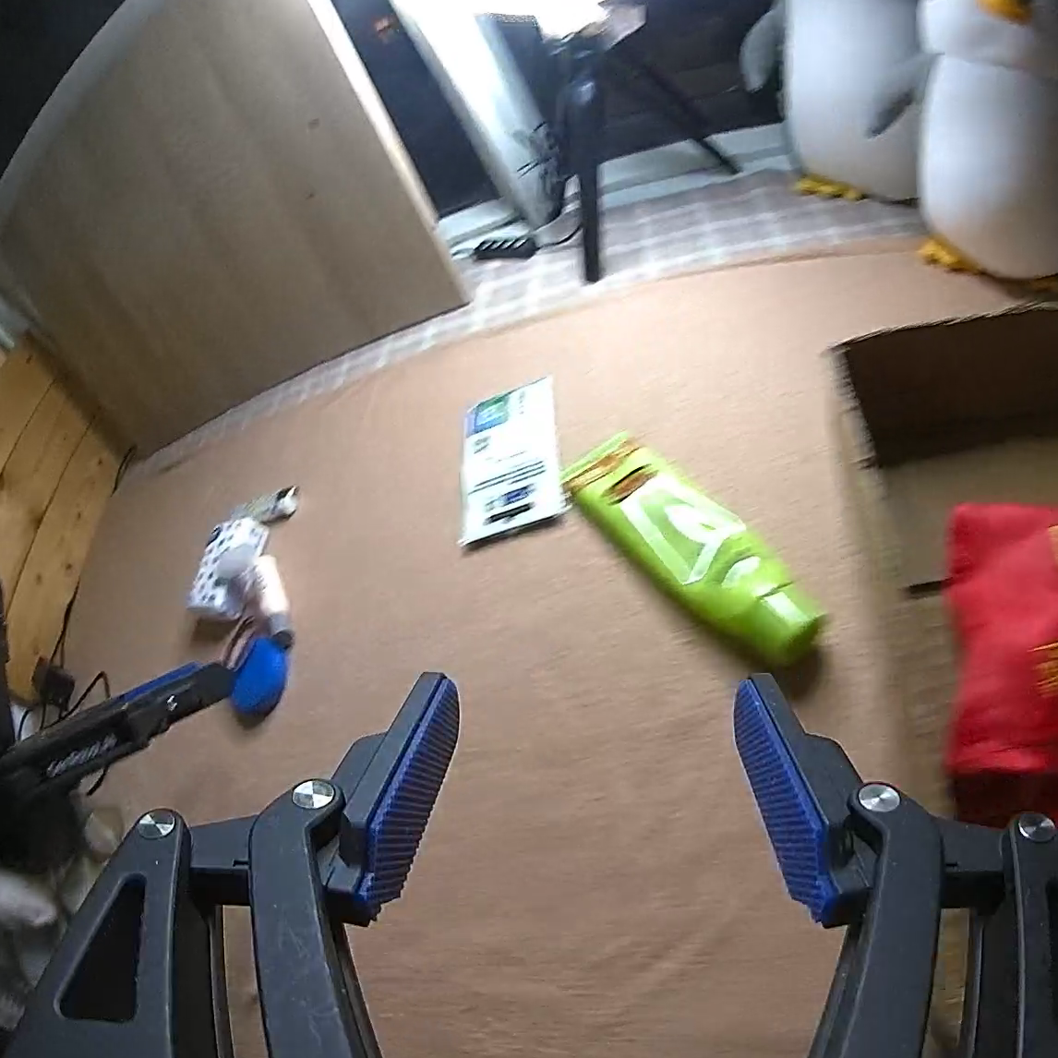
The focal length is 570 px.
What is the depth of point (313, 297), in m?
0.444
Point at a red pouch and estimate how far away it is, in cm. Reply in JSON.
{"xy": [1054, 598], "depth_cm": 14.5}
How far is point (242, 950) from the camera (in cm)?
22.1
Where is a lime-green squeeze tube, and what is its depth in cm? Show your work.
Position in the image: (691, 544)
Endpoints: (661, 586), (730, 512)
Apparent size = √((730 − 661)² + (586 − 512)²) = 101 px
Actual size ≈ 4.5 cm
Distance = focal length × actual size / apparent size = 570 × 4.5 / 101 = 25.4 cm
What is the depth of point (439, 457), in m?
0.355
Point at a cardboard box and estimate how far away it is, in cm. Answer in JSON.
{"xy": [1029, 402], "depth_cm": 21.6}
